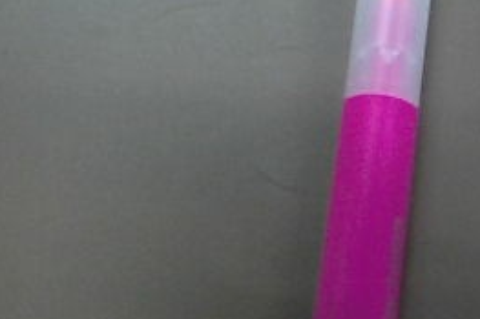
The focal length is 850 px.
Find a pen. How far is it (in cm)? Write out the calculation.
Position in the image: (360, 288)
Edge pixels: (327, 230), (403, 240)
Apparent span = √((403 - 327)² + (240 - 230)²) = 77 px
Real span ≈ 1.5 cm
Depth = focal length · real span / apparent span = 850 · 1.5 / 77 = 16.6 cm
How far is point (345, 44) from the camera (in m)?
0.18
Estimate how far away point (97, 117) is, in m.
0.18
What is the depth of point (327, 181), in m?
0.17
